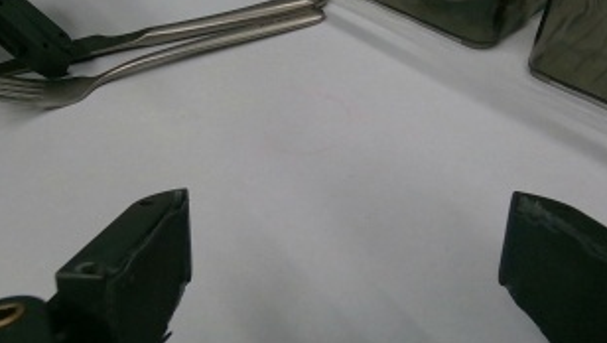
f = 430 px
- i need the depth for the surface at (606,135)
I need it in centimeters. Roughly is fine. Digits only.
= 17
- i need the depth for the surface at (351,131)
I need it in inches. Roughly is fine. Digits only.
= 7
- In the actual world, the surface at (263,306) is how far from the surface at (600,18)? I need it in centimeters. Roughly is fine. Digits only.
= 16
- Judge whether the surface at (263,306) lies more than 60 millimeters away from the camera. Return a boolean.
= true
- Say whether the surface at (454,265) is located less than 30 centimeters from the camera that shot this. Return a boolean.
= true
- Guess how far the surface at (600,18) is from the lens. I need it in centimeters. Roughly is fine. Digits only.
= 16
